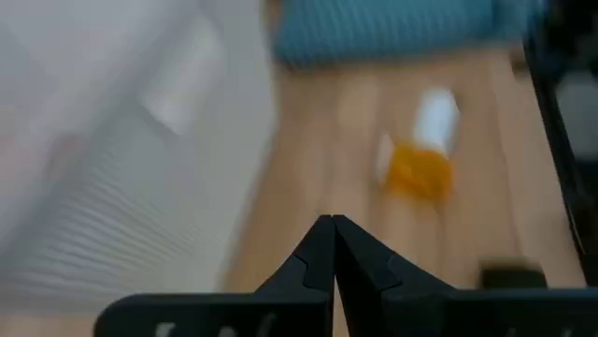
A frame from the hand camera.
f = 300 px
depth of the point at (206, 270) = 25 centimeters
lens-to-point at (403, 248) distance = 28 centimeters
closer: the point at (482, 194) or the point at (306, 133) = The point at (482, 194)
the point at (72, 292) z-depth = 14 centimeters
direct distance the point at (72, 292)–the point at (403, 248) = 25 centimeters
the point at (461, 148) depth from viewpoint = 34 centimeters
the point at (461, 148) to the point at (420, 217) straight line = 10 centimeters
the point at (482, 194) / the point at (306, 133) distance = 20 centimeters
